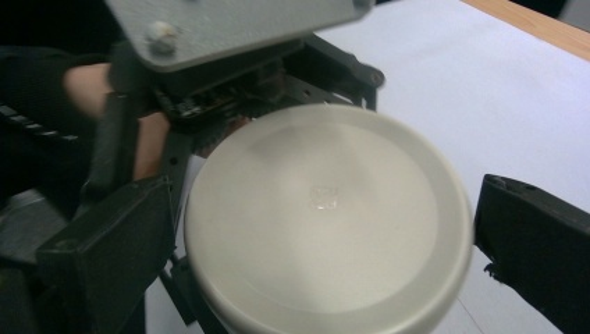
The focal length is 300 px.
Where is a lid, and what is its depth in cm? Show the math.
Location: (329, 227)
Edge pixels: (187, 219), (469, 219)
Size in pixels = 469 − 187 = 282 px
Actual size ≈ 7.4 cm
Distance = focal length × actual size ÷ size in pixels = 300 × 7.4 ÷ 282 = 7.9 cm
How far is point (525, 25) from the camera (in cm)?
40.8
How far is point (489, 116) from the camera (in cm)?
30.4
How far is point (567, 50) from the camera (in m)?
0.363
